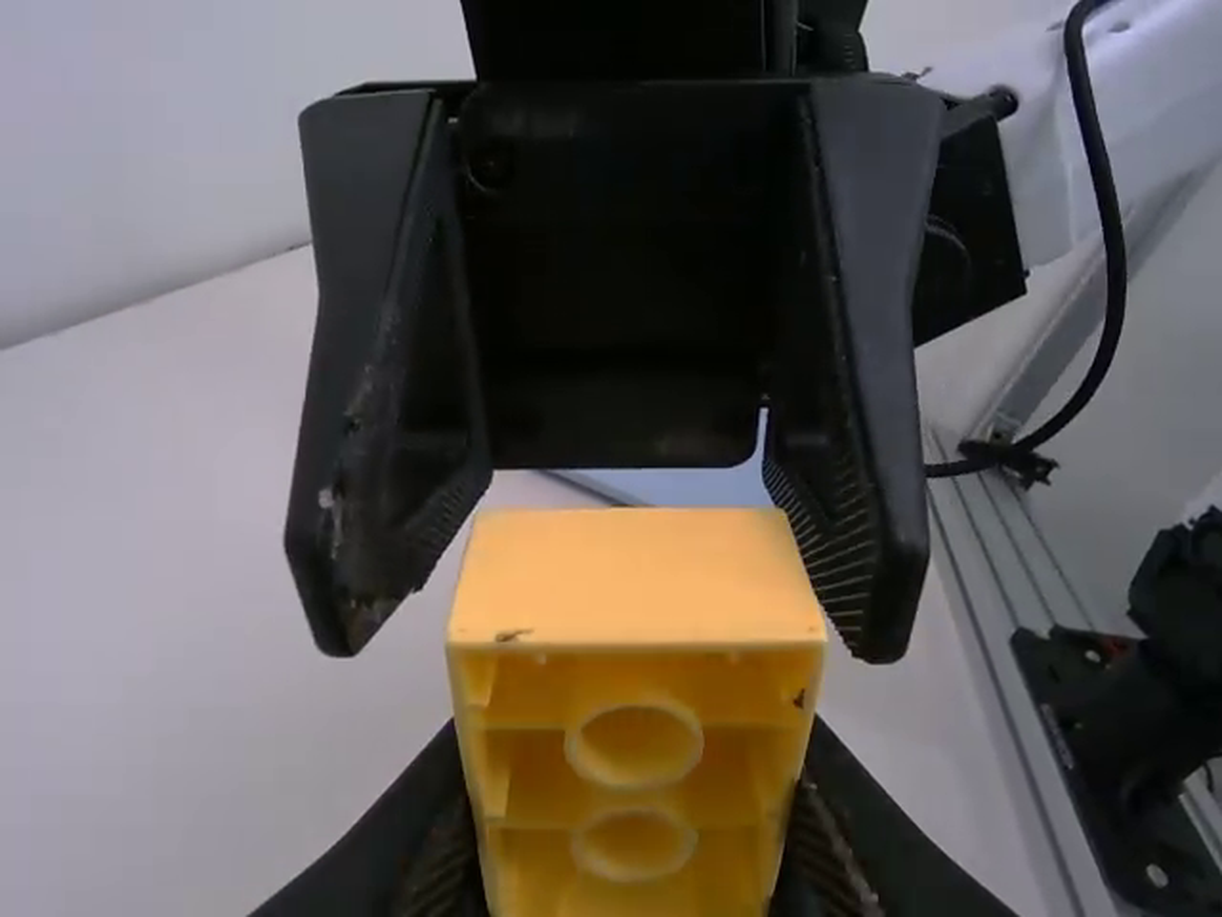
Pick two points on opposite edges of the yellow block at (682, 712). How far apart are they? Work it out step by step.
True span ≈ 3.3 cm
Edges: (453, 712), (814, 712)
Apparent span = 814 − 453 = 361 px
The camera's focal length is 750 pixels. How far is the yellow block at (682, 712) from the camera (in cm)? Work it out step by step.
Distance = focal length × true span ÷ apparent span = 750 × 3.3 ÷ 361 = 6.9 cm
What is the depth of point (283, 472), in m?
0.447
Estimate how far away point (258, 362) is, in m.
0.535
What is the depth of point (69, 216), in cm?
47.9
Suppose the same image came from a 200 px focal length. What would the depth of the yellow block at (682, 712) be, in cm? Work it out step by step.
Distance = focal length × true span ÷ apparent span = 200 × 3.3 ÷ 361 = 1.8 cm
